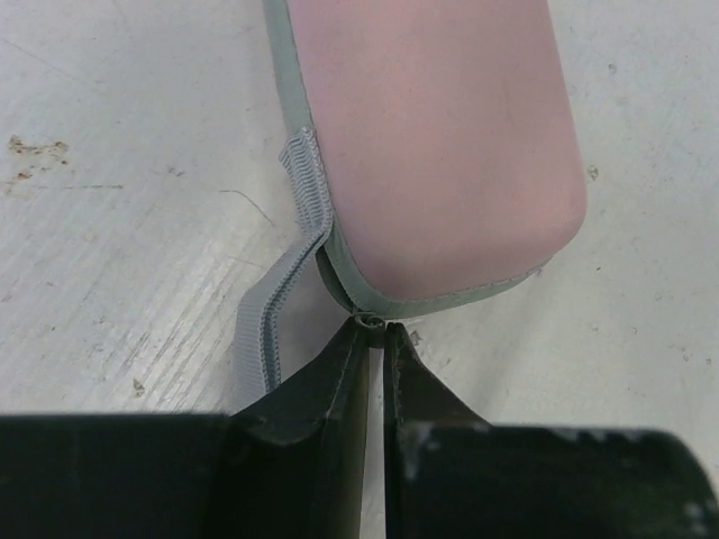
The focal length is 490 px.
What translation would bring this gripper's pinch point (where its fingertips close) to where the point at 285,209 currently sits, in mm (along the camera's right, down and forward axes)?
(-29, -38, 11)

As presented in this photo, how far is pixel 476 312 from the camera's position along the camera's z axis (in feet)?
0.549

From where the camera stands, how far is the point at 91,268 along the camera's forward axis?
0.149 meters

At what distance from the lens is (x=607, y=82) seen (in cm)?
18.3

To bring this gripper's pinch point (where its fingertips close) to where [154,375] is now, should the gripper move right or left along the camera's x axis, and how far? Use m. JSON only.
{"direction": "left", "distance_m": 0.067}

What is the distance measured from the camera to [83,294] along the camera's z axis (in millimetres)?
148

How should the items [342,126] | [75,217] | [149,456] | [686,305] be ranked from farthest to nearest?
[686,305] > [75,217] > [342,126] > [149,456]

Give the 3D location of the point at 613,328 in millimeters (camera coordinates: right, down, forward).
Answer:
(96, 22, 176)

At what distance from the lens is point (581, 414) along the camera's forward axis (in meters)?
0.172

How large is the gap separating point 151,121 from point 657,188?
0.607 feet

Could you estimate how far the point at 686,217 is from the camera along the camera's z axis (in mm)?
185

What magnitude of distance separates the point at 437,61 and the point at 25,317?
13.5cm

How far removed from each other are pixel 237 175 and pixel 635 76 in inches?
6.21

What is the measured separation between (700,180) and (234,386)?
0.195m

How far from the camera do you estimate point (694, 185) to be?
0.186 metres

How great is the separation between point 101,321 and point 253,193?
0.059m

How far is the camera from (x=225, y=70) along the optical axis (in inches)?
6.29

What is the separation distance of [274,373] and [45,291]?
0.071m

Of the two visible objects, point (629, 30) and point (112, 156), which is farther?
point (629, 30)

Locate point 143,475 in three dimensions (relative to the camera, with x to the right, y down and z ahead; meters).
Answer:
(-0.014, 0.013, 0.032)

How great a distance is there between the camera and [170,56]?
157 mm

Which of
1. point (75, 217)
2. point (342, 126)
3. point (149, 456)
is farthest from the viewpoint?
point (75, 217)

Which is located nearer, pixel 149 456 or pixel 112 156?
pixel 149 456

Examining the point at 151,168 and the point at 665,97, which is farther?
the point at 665,97

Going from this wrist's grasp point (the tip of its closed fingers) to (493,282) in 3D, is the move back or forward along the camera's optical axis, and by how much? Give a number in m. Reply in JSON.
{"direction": "back", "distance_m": 0.023}

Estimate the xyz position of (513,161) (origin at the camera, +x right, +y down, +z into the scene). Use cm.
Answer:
(4.0, -2.8, 12.2)

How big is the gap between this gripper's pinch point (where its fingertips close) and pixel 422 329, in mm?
22
